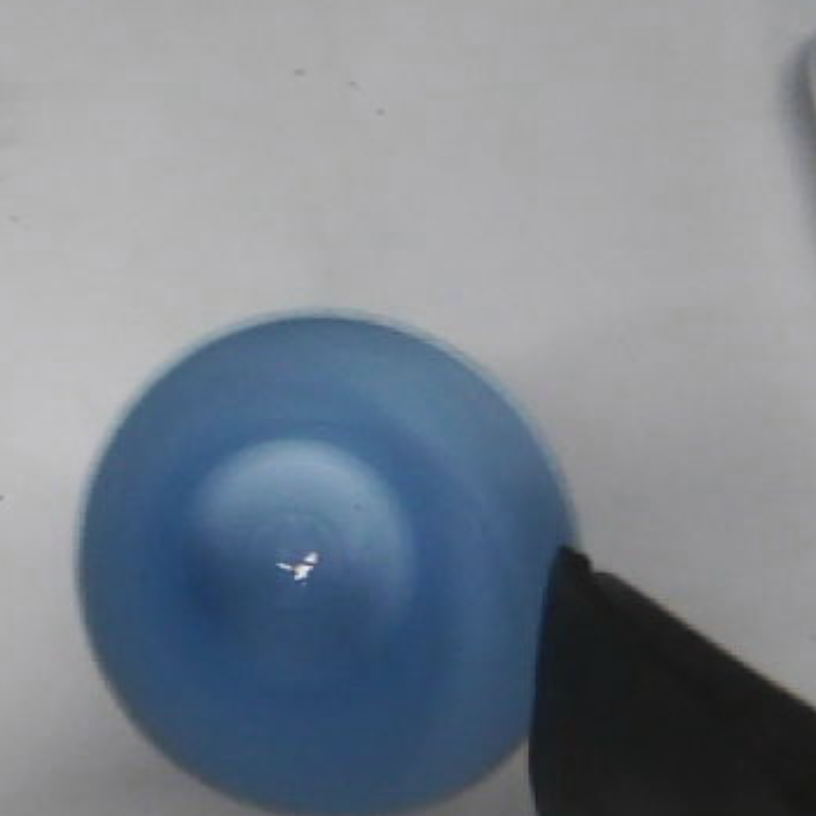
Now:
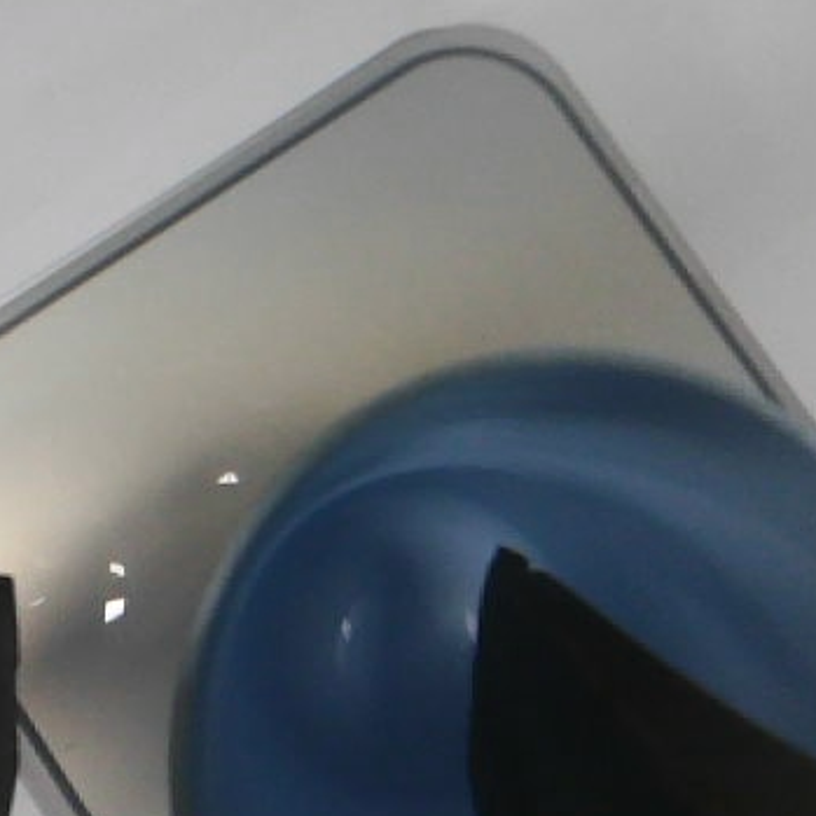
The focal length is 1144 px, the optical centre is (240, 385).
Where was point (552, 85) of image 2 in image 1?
out of view
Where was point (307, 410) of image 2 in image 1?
out of view
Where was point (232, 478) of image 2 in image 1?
out of view
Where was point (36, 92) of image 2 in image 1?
out of view
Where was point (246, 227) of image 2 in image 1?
out of view
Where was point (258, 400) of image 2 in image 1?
out of view
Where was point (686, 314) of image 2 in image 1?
out of view
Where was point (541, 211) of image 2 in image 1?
out of view
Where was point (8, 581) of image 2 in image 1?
on the gripper
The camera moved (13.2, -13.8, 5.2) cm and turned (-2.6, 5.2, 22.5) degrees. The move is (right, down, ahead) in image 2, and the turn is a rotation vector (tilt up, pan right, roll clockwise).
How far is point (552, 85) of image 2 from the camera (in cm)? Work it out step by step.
Same point in image 1: out of view, so can't triangulate
Estimated depth ≈ 23.7 cm
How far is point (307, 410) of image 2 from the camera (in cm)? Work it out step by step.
Same point in image 1: out of view, so can't triangulate
Estimated depth ≈ 19.1 cm
